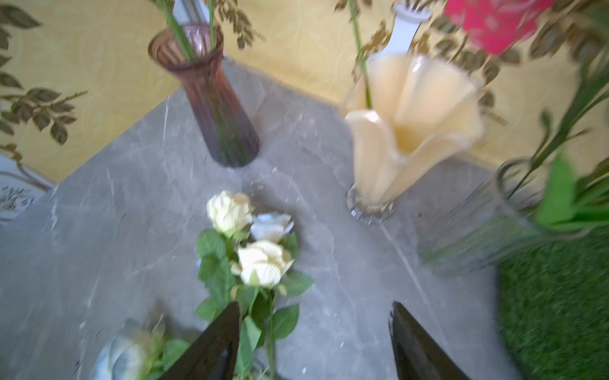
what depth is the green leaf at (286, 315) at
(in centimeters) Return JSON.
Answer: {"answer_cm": 32.2}
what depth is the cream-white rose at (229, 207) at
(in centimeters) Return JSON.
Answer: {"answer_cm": 31.7}
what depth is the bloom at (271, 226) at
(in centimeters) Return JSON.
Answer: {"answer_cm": 32.8}
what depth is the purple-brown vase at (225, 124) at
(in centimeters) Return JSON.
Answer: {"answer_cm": 36.6}
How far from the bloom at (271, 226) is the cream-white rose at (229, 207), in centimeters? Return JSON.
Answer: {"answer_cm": 6.7}
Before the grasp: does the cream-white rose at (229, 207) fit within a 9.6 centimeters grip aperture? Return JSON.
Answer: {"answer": true}
